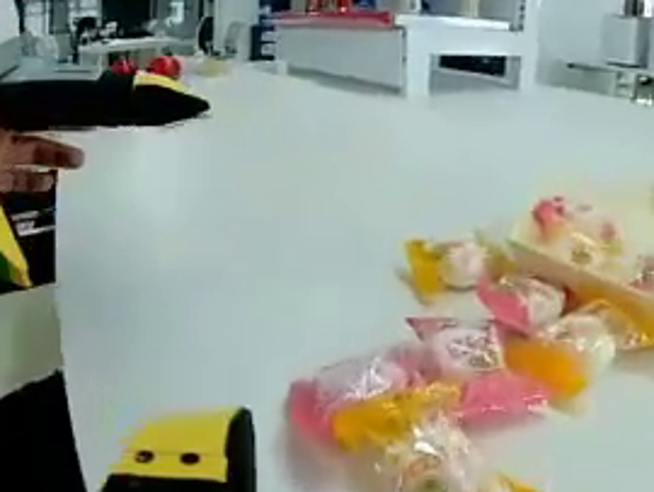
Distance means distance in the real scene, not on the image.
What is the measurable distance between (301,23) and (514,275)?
3.912 ft

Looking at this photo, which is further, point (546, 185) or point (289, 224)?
point (546, 185)

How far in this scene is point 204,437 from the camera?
0.10 m

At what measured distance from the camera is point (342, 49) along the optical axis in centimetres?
115.6

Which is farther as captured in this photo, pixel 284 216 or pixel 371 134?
pixel 371 134

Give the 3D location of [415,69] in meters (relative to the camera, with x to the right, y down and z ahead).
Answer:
(0.170, -0.355, 0.977)

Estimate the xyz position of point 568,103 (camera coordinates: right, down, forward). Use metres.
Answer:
(0.496, -0.297, 0.950)

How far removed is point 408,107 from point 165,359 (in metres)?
0.73

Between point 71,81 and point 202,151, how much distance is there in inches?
13.62

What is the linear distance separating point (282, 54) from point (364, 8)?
35.0 cm

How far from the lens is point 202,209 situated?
1.414ft

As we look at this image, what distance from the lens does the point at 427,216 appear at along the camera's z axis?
40.8 cm

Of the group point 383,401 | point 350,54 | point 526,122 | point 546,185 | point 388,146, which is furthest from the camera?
point 350,54

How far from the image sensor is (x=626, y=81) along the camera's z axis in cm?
235.6

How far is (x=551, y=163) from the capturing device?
54.0cm

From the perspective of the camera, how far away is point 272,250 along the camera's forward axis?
14.09 inches

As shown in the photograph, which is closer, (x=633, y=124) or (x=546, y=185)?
(x=546, y=185)

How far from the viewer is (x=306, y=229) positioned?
1.282ft

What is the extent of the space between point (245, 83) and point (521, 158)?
0.84m

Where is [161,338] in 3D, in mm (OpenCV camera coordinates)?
(-90, 50, 262)

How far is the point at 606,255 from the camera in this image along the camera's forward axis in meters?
0.27

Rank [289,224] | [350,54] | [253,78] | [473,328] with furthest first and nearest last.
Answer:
[253,78] > [350,54] > [289,224] > [473,328]

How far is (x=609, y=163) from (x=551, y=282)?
0.37 m
